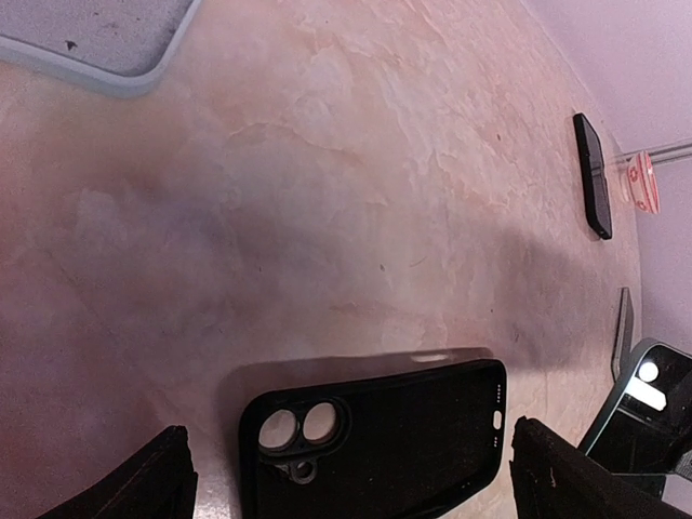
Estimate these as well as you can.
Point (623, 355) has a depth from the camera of 40.7 centimeters.
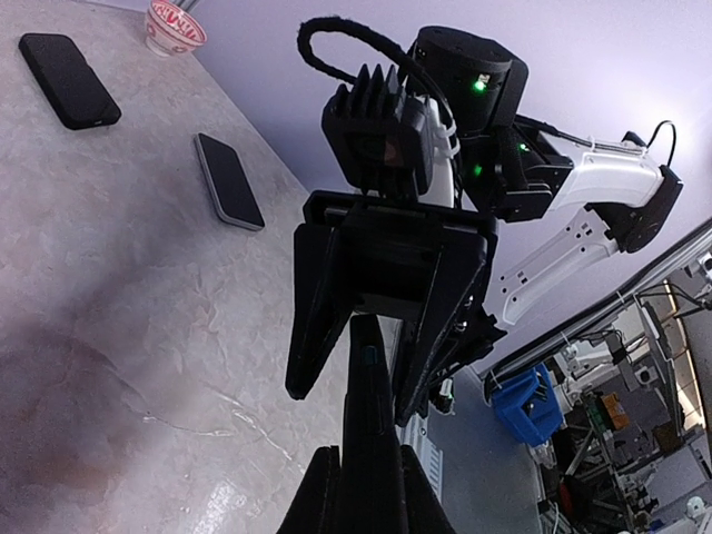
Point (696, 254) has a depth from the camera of 60.8 centimeters.
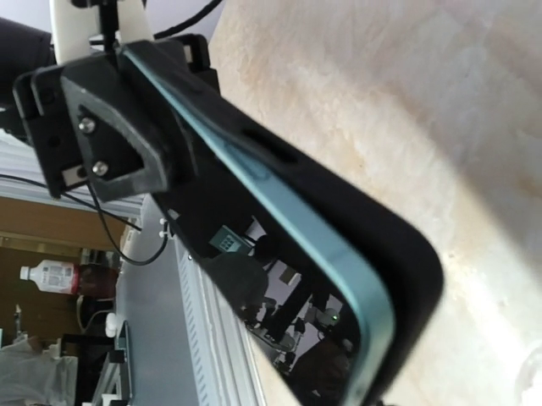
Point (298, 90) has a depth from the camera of 36.4 centimeters.
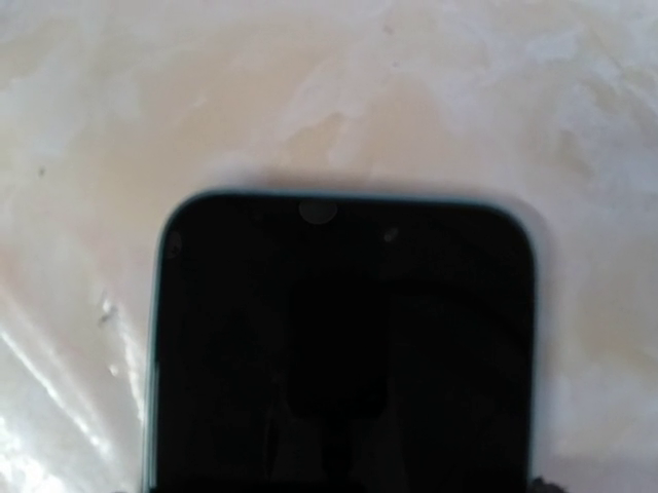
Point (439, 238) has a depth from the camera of 9.7 centimeters.
